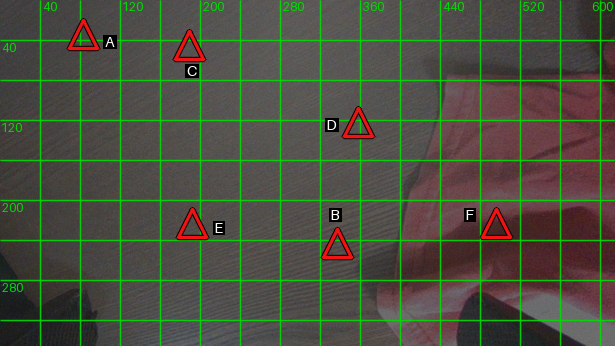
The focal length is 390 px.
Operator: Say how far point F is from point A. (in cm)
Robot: around 26.5 cm
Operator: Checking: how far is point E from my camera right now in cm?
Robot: around 24.9 cm
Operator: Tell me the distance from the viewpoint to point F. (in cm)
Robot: around 21.5 cm
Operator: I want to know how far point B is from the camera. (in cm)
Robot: around 23.7 cm
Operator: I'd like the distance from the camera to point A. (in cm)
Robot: around 23.3 cm
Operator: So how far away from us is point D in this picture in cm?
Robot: around 21.9 cm
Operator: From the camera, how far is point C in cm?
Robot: around 22.4 cm
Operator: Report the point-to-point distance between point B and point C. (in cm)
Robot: around 14.5 cm
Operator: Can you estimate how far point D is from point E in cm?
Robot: around 12.3 cm
